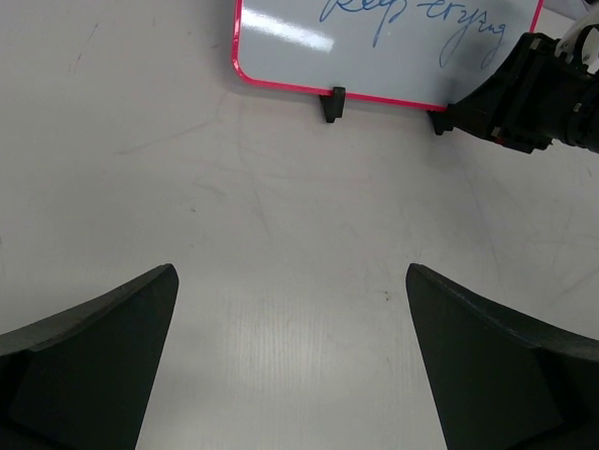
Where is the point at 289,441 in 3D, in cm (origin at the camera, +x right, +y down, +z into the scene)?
(-0.8, 18.4, 33.4)

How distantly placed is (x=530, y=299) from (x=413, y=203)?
0.185 metres

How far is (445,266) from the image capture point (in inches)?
17.08

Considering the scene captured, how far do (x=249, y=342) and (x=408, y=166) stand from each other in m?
0.261

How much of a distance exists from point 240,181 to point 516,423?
0.327m

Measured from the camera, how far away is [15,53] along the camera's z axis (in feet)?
1.109

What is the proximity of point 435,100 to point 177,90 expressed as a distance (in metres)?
0.278

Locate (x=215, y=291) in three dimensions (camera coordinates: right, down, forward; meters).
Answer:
(-0.073, 0.057, 0.344)

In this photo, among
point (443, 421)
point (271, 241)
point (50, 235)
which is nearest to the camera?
point (443, 421)

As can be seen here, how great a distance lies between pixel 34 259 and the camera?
304mm

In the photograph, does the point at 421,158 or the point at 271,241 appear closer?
the point at 271,241

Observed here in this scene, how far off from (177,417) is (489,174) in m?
0.435

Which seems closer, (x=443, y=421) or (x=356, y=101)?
(x=443, y=421)

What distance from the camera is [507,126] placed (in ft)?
1.220

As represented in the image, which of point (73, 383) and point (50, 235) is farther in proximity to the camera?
point (50, 235)

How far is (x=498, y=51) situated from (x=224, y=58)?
31.3 centimetres

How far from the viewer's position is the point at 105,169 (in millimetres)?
339

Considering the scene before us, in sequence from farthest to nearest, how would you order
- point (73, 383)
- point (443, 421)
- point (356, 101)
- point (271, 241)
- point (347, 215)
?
point (356, 101) > point (347, 215) > point (271, 241) > point (443, 421) > point (73, 383)

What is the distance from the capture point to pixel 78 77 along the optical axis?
1.152ft

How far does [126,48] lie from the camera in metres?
0.374

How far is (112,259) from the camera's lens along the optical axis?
32.2 centimetres

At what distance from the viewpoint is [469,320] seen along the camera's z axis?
97 millimetres

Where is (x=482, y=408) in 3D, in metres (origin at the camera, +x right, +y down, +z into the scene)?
(0.042, 0.042, 0.091)
